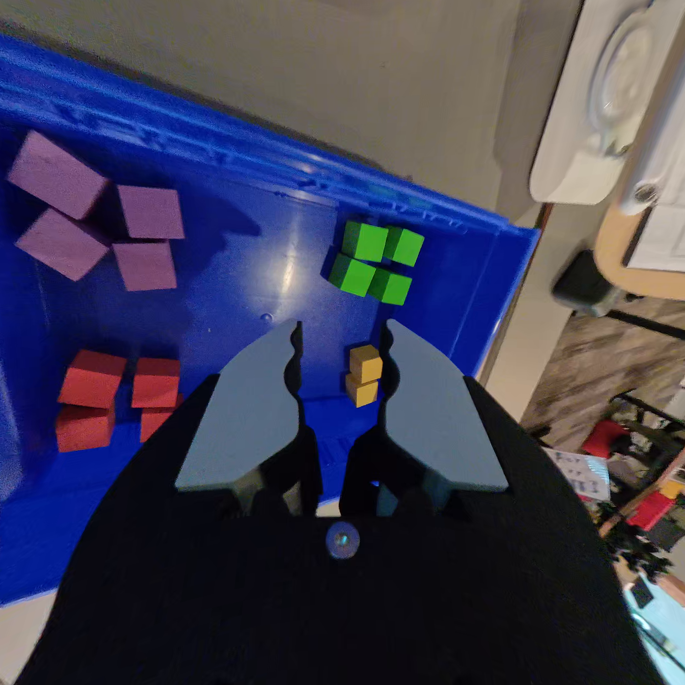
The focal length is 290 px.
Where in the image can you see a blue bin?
(259, 170)

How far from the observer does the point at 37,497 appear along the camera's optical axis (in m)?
0.165

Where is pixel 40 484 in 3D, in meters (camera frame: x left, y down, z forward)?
(0.179, 0.084, 0.170)

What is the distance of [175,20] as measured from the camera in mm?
145

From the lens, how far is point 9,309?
0.139 meters

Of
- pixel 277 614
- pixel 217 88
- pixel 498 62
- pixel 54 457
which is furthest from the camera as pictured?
pixel 498 62

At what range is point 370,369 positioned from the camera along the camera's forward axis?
0.278 metres

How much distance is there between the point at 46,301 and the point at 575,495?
0.253m

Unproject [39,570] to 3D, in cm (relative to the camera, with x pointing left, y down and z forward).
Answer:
(15.0, 11.2, 14.2)

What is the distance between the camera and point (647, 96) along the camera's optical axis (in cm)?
31.0

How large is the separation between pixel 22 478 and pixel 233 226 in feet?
0.624

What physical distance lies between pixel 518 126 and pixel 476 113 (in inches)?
2.19

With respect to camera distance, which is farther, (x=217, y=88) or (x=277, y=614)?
(x=217, y=88)

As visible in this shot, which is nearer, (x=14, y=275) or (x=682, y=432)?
(x=14, y=275)

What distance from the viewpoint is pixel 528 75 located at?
246 millimetres

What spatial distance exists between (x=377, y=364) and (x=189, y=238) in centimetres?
18.6

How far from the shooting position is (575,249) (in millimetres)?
394

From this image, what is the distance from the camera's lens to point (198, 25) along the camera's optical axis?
14.9cm
